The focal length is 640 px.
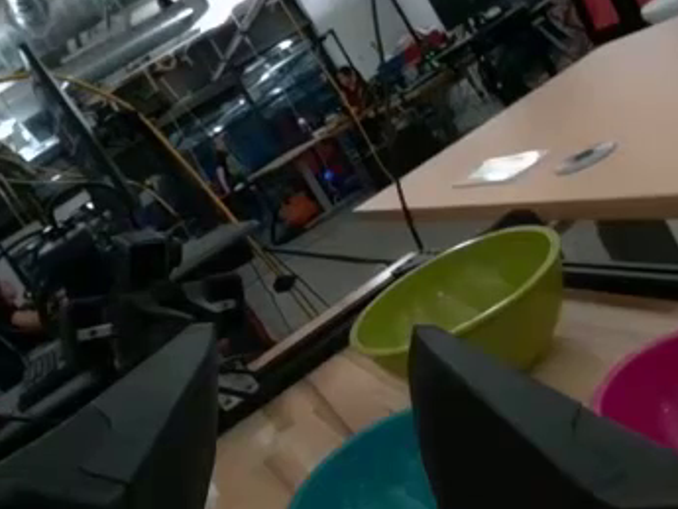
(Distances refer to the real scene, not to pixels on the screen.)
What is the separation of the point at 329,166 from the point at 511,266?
4516 mm

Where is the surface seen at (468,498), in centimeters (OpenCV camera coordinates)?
(1.7, 3.2, 8.8)

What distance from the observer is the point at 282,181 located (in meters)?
5.007

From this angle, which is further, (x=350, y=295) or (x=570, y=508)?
(x=350, y=295)

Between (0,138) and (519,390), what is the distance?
4323mm

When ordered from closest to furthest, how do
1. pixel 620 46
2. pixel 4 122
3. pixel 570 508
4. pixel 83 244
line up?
1. pixel 570 508
2. pixel 83 244
3. pixel 620 46
4. pixel 4 122

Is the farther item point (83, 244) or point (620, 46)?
point (620, 46)

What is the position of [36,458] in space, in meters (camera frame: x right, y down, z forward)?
(-0.029, 0.020, 0.059)

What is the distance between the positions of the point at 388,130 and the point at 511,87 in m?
0.921

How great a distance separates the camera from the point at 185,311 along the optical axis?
1.929ft

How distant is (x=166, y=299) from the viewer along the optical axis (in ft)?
1.928

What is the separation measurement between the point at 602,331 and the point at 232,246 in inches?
34.93

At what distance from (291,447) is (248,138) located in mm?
4519

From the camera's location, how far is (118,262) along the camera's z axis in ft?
1.944

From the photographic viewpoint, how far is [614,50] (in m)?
1.430

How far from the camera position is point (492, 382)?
85mm

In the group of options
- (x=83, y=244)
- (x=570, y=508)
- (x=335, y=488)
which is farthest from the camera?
(x=83, y=244)

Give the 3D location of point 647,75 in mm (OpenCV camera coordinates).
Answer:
(482, -284, 1074)

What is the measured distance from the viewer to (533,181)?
899mm

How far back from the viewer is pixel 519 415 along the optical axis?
7.6cm

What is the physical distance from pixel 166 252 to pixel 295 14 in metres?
4.679

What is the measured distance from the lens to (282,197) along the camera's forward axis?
16.452 ft

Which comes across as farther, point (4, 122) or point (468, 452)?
point (4, 122)
